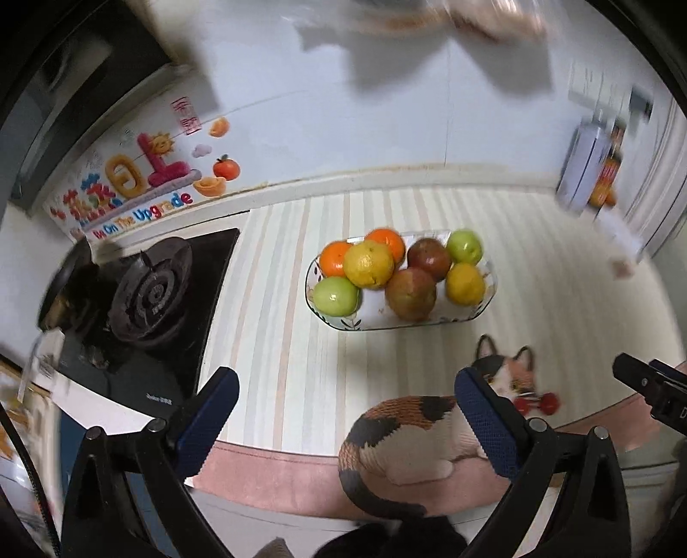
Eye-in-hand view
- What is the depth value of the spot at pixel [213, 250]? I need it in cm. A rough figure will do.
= 50
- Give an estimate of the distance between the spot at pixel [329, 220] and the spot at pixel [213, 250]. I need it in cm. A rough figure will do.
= 25
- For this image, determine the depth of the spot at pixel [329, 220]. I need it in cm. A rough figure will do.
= 48
